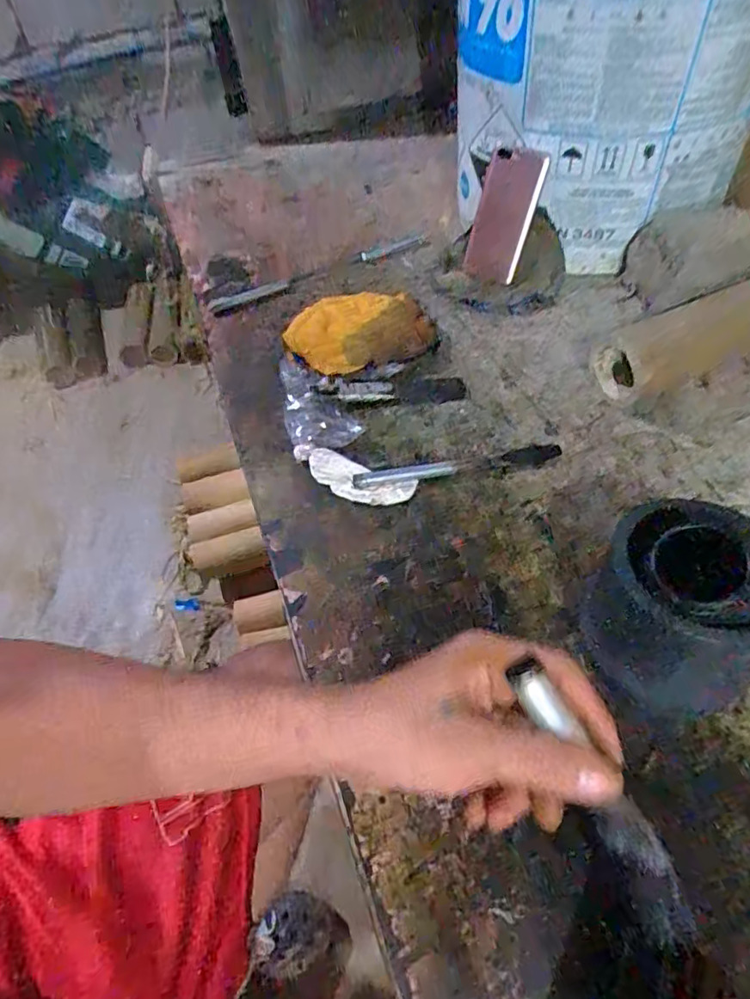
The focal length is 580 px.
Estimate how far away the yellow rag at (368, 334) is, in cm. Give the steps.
Edges: (284, 348), (426, 314)
Actual span ≈ 16.5 cm
Span in pixels = √((426 − 284)² + (348 − 314)²) = 146 px
Distance from the camera = focal length × actual span ÷ span in pixels = 580 × 16.5 ÷ 146 = 65.5 cm
